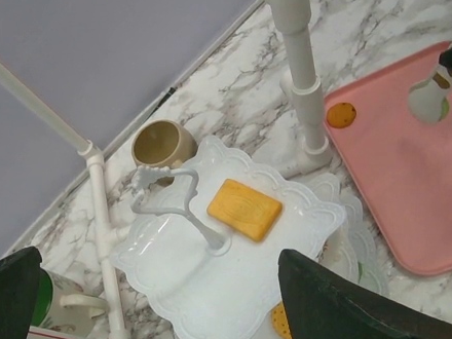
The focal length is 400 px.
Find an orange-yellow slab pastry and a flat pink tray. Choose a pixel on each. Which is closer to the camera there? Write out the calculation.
Orange-yellow slab pastry: pixel (245, 210), depth ~ 32.0 cm
Flat pink tray: pixel (420, 191), depth ~ 51.7 cm
Depths: 32.0 < 51.7
Closer: orange-yellow slab pastry
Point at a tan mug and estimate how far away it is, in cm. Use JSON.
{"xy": [161, 144], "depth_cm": 66.9}
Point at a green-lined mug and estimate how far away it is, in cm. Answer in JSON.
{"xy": [53, 299], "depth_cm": 56.1}
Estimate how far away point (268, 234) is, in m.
0.31
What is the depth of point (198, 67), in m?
0.78
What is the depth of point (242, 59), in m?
0.74
